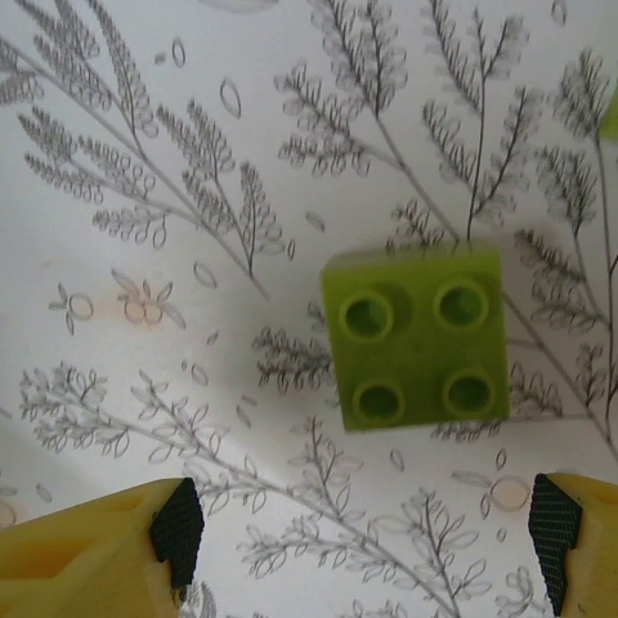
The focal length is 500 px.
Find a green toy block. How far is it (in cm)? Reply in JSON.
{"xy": [415, 314], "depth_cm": 8.9}
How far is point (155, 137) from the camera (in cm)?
10.3
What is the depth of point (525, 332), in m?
0.108
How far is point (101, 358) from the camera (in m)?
0.117
